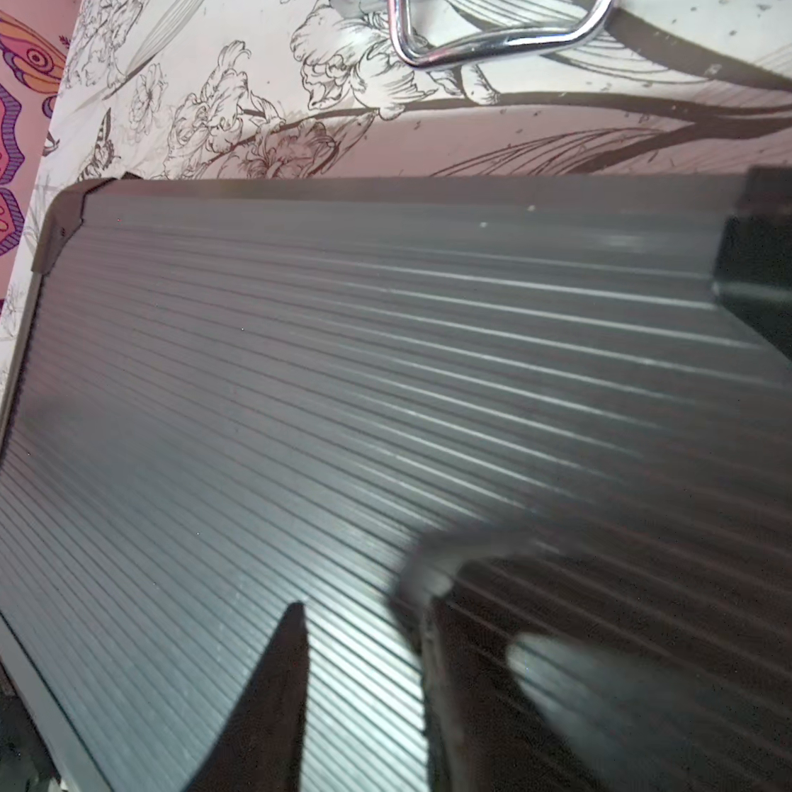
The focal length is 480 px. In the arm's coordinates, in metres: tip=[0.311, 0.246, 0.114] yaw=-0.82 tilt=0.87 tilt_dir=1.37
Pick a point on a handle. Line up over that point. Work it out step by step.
Handle: pixel (516, 40)
Spot straight below the gripper: (390, 620)
Error right in the picture ≈ 0.012 m
Error up in the picture ≈ 0.199 m
Picture right, in the arm's axes = (cos(yaw), sin(yaw)) = (cos(-0.82), sin(-0.82)) = (0.682, -0.731)
Picture up, in the arm's axes = (-sin(yaw), cos(yaw)) = (0.731, 0.682)
Move = error right * picture right + error up * picture up = 0.012 * (0.682, -0.731) + 0.199 * (0.731, 0.682) = (0.154, 0.127) m
New position = tip + move = (0.311, 0.246) + (0.154, 0.127) = (0.465, 0.373) m
Distance to move = sqrt(0.154^2 + 0.127^2) = 0.200 m
Already lined up (within 0.02 m)? 0.200 >= 0.02, so no
